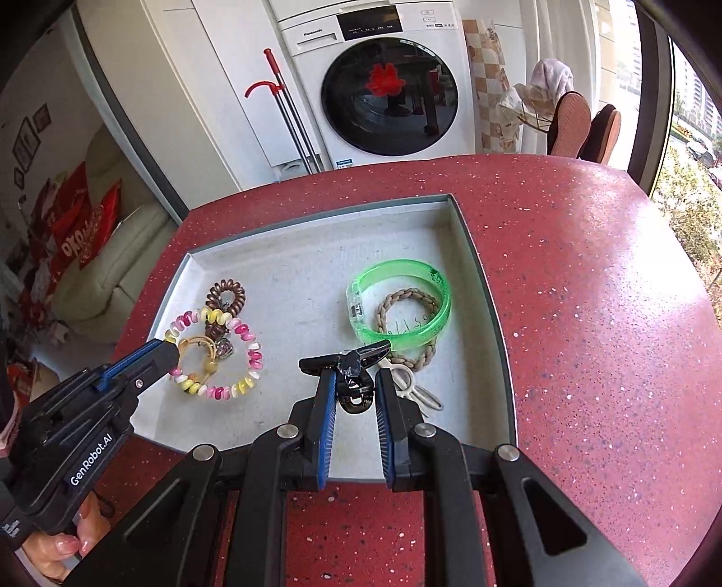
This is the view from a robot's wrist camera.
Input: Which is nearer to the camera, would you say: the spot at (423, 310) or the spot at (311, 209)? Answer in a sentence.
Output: The spot at (423, 310) is closest.
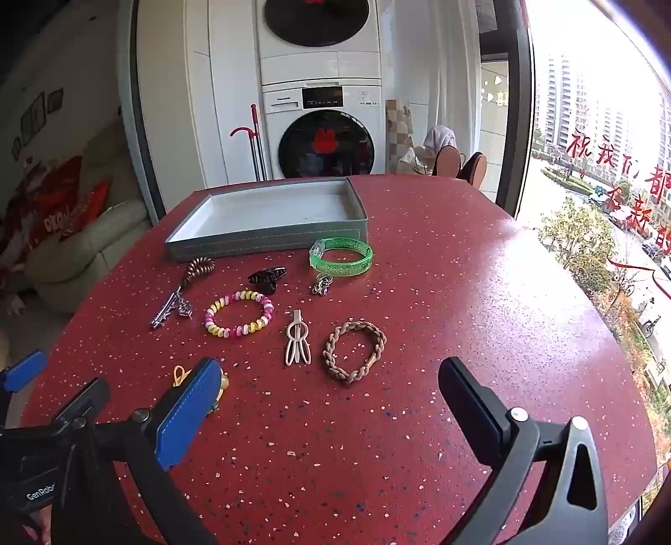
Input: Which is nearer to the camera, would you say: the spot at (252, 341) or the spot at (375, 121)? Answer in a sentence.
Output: The spot at (252, 341) is closest.
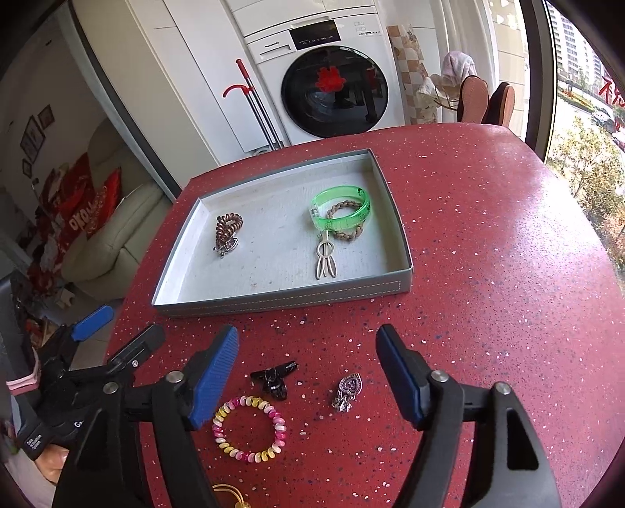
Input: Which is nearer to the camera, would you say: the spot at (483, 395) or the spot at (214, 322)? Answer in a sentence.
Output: The spot at (483, 395) is closest.
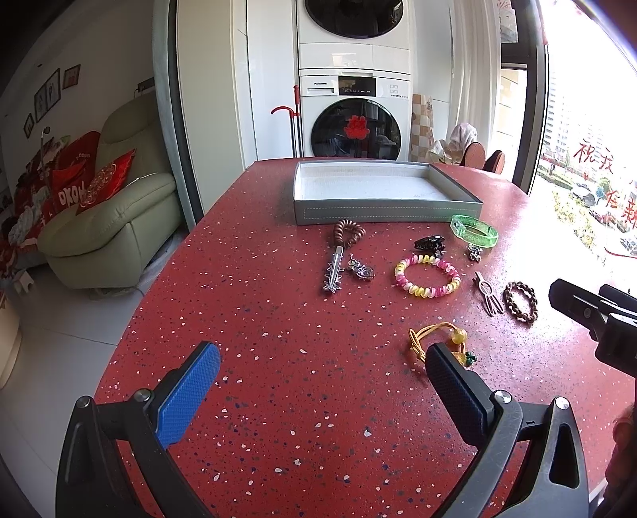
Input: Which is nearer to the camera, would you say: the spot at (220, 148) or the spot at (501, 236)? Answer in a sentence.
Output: The spot at (501, 236) is closest.
